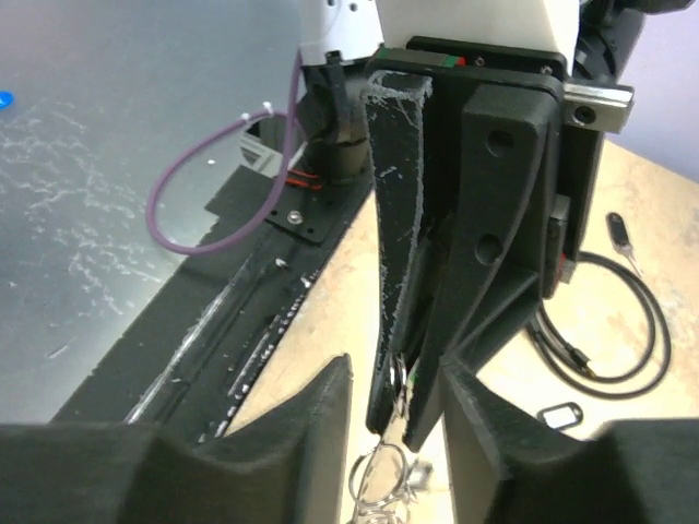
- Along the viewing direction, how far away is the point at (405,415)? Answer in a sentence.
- The depth at the point at (405,415) is 16.4 cm.
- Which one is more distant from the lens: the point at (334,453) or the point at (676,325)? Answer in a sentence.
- In terms of distance to the camera, between the point at (334,453) and the point at (676,325) the larger belongs to the point at (676,325).
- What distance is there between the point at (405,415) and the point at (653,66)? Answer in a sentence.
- The distance separating the point at (405,415) and the point at (653,66) is roughly 60.1 cm.
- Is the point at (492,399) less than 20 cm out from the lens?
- Yes.
